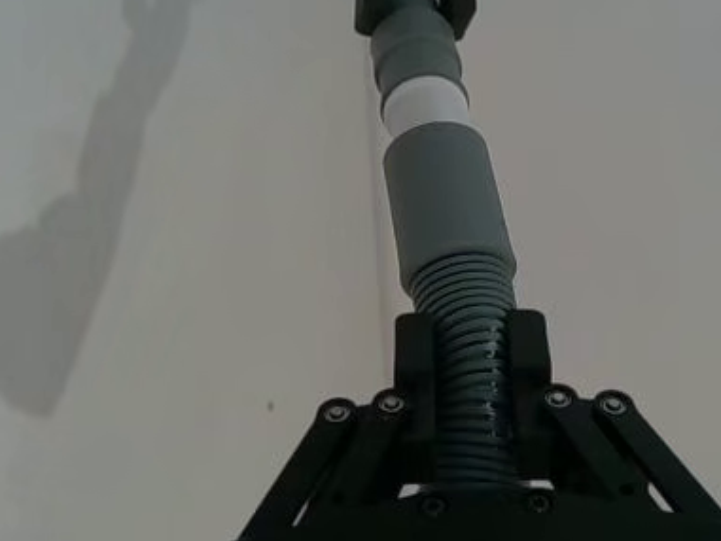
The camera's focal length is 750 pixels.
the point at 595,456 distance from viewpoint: 0.14m
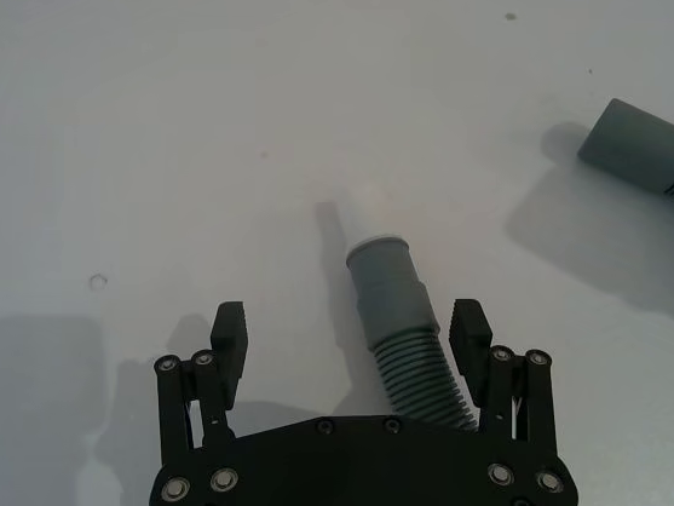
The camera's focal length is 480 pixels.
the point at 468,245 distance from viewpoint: 0.22m
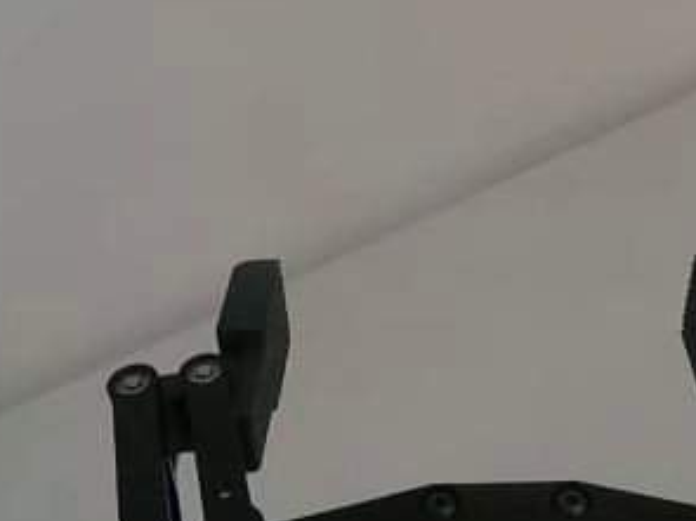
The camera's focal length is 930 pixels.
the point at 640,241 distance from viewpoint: 0.40m
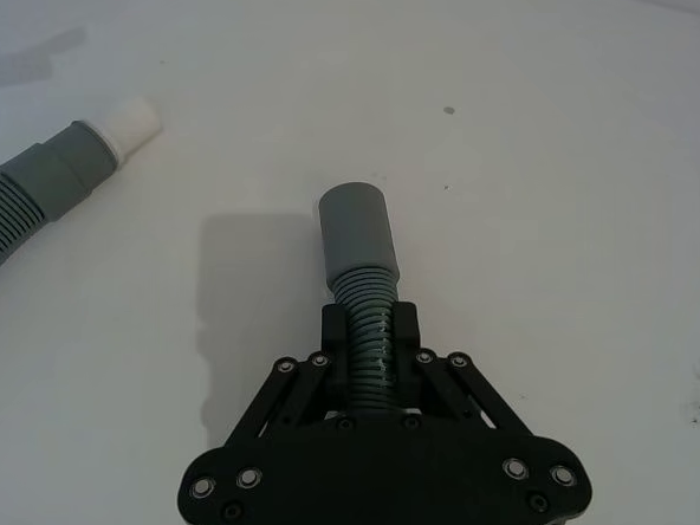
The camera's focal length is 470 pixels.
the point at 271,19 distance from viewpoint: 0.29m
